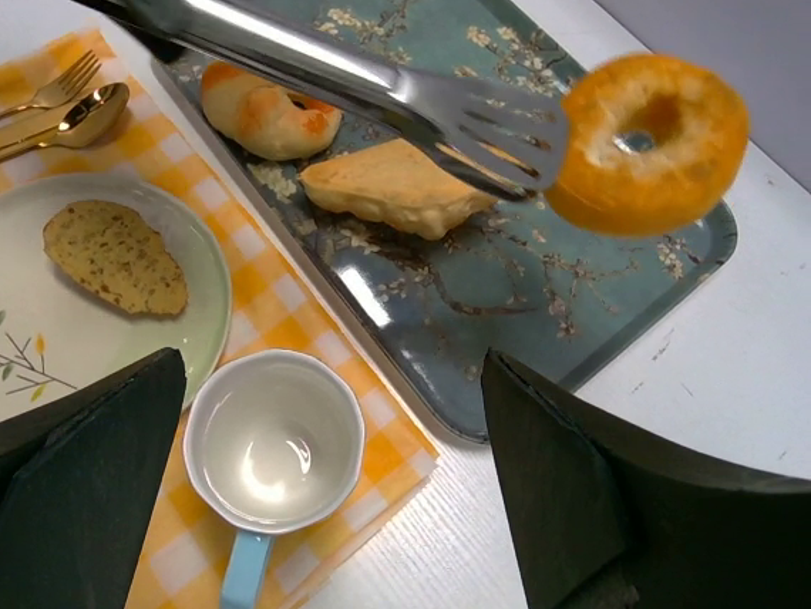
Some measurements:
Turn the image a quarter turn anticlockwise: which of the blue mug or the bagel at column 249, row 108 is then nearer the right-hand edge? The blue mug
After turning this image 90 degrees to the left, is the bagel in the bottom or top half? Bottom
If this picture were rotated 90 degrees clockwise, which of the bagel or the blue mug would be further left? The blue mug
